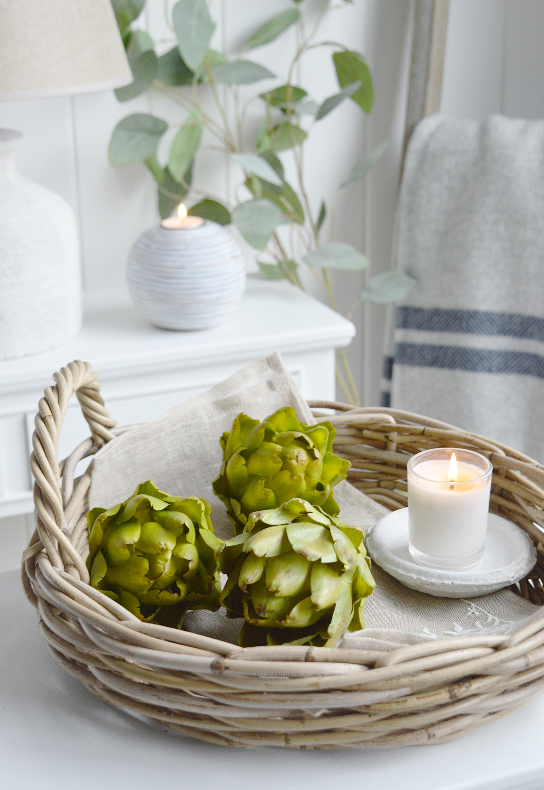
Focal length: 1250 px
How wide does the ribbed ceramic tealight holder located at [187, 275] measure (millimetres)? No need to be exact. Tell me briefly.

I'd estimate 114mm.

camera to the green artichoke located at [297, 577] distance pls
(Unit: millimetres) No need to be exact. Tell me briefly.

Maybe 758mm.

What's the camera depth reading for the concrete candle dish located at [453, 583] (millimetres)? No need to be exact. Tell me briefly.

Looks like 858mm.

Straight-line distance, the concrete candle dish located at [453, 583] to the glass candle holder located at [447, 507] (millimetres)? No need to be exact. Tell me briefly.

About 55mm, straight-line.

Longest side of the concrete candle dish located at [453, 583] — how long (millimetres)? No need to be exact. Tell me briefly.

Roughly 119mm.

Need the glass candle holder located at [447, 507]'s length. (Unit: millimetres) No need to be exact. Tell me briefly.

I'd guess 87mm.

For my lab report, what is the width of the green artichoke located at [297, 577] (millimetres)? No need to be exact. Tell me briefly.

88mm or so.

